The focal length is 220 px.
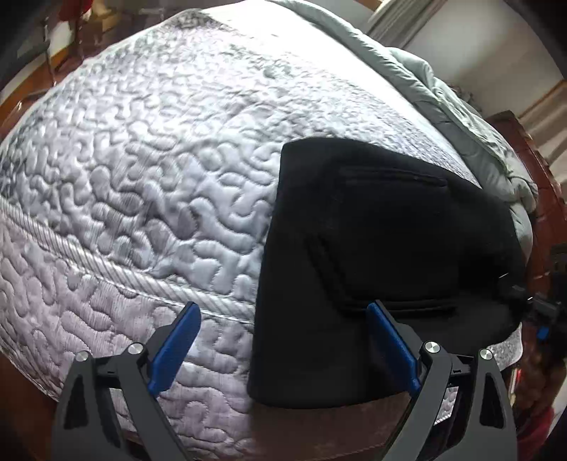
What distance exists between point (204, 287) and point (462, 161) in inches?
41.37

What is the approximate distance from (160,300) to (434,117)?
3.690 ft

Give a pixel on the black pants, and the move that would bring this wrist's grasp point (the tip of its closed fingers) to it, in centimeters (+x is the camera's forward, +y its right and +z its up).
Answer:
(371,241), offset (-1.1, 5.2, 3.5)

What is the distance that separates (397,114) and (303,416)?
28.57 inches

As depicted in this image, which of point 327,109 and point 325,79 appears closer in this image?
point 327,109

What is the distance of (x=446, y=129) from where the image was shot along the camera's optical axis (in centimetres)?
67.9

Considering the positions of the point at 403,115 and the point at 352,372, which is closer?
the point at 352,372

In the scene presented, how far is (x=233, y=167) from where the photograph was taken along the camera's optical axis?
0.184 meters

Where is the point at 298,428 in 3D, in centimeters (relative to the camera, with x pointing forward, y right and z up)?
(12.7, 1.3, -15.1)

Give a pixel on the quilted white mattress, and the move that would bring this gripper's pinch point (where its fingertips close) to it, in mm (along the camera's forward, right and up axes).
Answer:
[148, 184], offset (17, -108, 80)

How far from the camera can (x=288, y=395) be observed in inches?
3.71

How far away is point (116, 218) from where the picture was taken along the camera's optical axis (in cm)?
13.1

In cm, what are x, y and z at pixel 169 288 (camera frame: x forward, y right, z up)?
(13.6, -8.0, -3.3)

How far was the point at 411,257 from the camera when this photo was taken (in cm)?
12.0

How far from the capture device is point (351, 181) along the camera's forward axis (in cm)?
12.8

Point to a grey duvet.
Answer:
[461,106]

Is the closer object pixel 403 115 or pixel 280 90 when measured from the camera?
pixel 280 90

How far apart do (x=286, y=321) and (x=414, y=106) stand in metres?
1.057

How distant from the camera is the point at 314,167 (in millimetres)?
136

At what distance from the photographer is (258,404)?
0.126m
